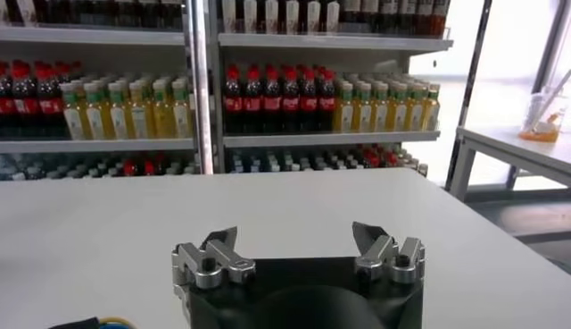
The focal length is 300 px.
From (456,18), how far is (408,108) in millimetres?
802

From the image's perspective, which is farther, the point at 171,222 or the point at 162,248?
the point at 171,222

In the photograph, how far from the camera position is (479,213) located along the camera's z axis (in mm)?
2028

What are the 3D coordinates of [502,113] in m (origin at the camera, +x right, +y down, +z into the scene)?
(1.393, -0.351, 1.912)

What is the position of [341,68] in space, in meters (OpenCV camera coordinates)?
(0.251, -0.476, 1.417)

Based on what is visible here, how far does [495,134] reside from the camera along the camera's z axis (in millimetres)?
978

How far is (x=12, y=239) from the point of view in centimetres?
39.3

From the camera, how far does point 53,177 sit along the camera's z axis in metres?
1.111

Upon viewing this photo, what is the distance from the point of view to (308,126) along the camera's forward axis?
1.153 meters

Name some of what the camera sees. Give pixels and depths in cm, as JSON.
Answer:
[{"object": "bare white tabletop", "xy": [268, 206], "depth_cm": 49.1}]

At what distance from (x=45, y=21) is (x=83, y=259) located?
0.980 m

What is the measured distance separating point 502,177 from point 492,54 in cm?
95.9

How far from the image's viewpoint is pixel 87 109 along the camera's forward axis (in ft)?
3.317

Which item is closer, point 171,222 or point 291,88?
point 171,222

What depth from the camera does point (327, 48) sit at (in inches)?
53.48

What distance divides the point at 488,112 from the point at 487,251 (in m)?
1.865

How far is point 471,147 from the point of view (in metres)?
1.024

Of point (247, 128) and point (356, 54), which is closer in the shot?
point (247, 128)
